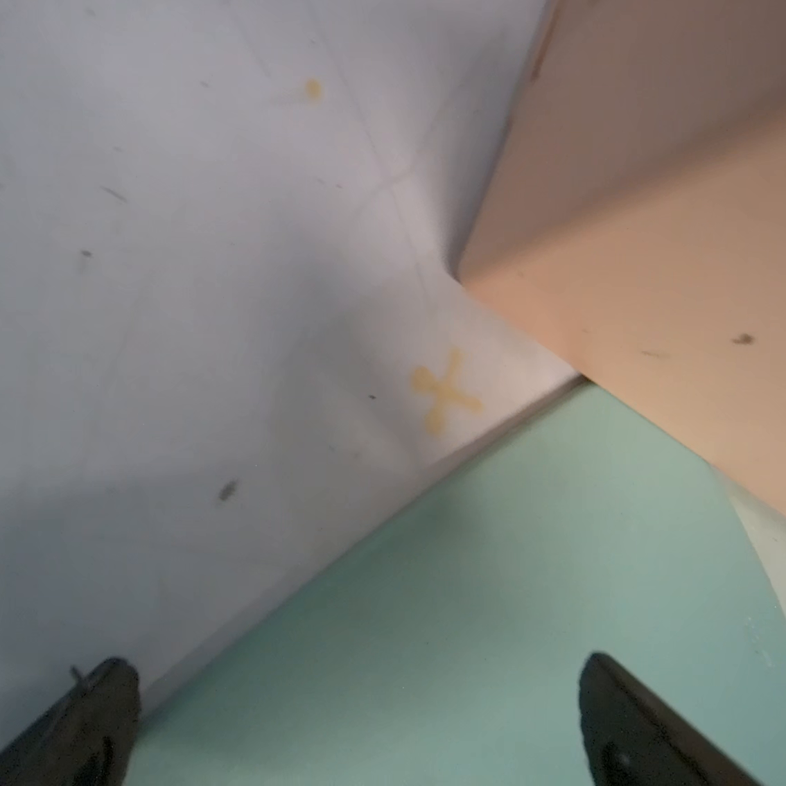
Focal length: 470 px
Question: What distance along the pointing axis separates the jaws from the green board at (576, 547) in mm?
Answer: Close to 39 millimeters.

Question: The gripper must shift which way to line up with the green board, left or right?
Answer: Right, that's it.

